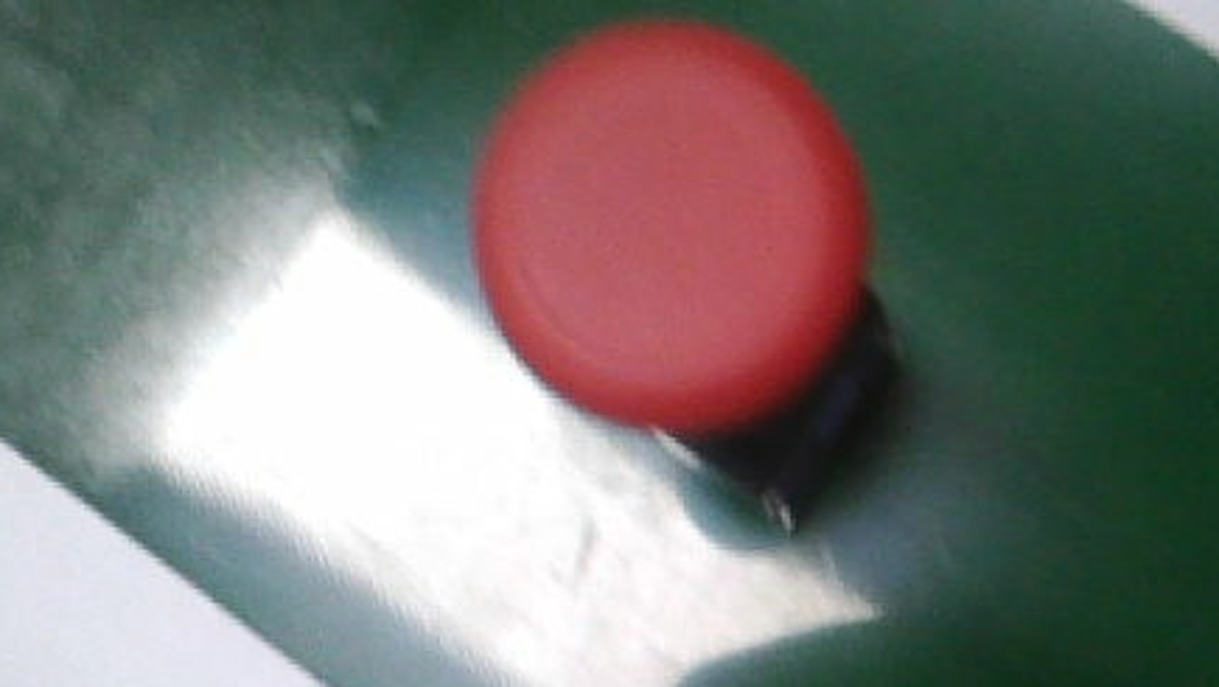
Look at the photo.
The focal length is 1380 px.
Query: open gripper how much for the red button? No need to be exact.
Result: 3 centimeters
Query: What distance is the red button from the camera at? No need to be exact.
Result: 11 centimeters
